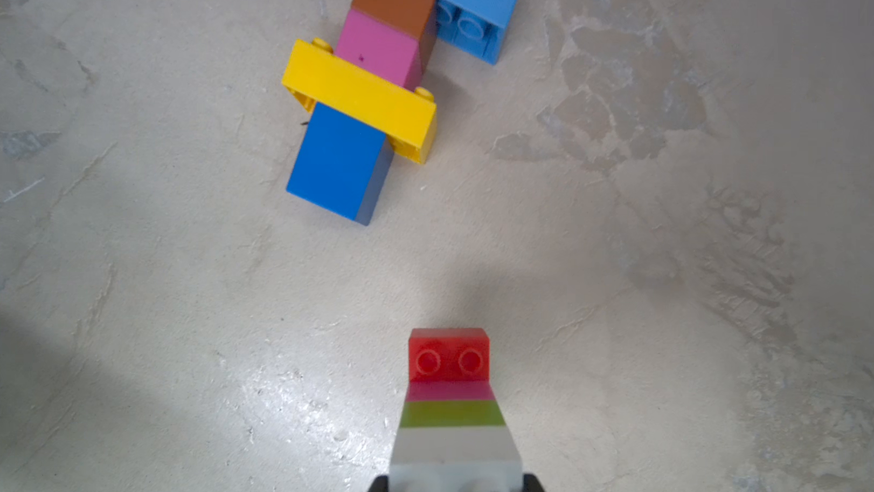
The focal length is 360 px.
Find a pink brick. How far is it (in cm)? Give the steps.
Pixel: (375, 47)
Opposite edges: (372, 72), (393, 29)
Apparent size = √((393 - 372)² + (72 - 29)²) = 48 px
Physical size ≈ 1.9 cm
Distance = focal length × physical size / apparent size = 360 × 1.9 / 48 = 14.2 cm
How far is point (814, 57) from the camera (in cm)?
20.0
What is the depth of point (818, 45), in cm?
19.9
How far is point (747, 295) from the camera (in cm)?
20.8
